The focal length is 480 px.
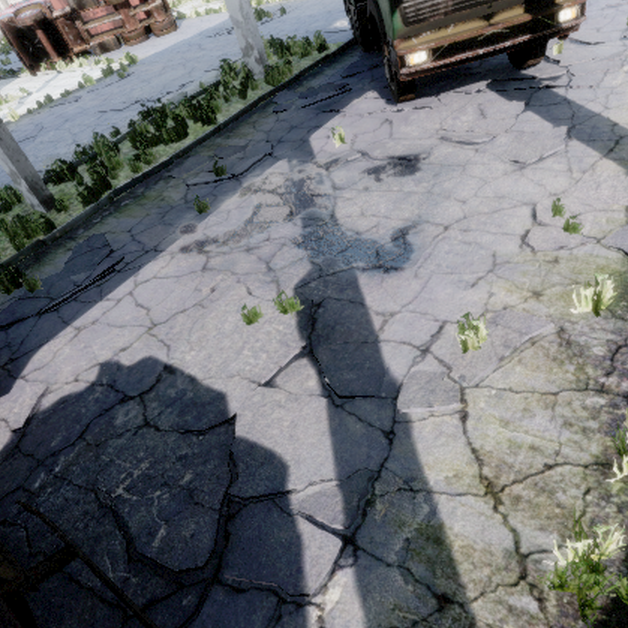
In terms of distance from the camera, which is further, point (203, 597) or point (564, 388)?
point (564, 388)

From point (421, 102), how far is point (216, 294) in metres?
5.63

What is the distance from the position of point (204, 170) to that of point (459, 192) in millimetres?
5065

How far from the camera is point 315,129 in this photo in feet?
30.2

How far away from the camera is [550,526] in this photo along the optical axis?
3.08 metres

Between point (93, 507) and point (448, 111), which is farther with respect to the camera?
point (448, 111)

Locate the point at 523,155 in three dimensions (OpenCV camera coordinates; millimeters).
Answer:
(2888, -2193, 6383)

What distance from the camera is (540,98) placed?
765 centimetres

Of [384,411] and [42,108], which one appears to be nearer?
[384,411]

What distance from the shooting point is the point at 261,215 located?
7.18 m

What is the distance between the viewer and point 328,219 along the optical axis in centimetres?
657

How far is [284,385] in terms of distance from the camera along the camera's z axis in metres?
4.55

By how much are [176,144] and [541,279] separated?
29.0 feet

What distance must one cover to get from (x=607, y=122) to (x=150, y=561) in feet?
24.9

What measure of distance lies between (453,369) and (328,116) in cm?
712

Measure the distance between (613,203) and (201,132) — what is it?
8762 millimetres

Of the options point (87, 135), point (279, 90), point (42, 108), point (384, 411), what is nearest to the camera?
point (384, 411)

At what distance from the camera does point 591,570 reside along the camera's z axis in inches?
110

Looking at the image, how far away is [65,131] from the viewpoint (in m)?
14.4

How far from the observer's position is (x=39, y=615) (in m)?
3.60

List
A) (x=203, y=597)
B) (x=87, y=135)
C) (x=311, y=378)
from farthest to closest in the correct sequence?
(x=87, y=135) > (x=311, y=378) > (x=203, y=597)

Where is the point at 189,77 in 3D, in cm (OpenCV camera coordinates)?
(-414, -795, 1572)

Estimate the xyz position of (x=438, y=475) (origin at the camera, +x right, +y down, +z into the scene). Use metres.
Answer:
(0.91, 1.16, 3.52)
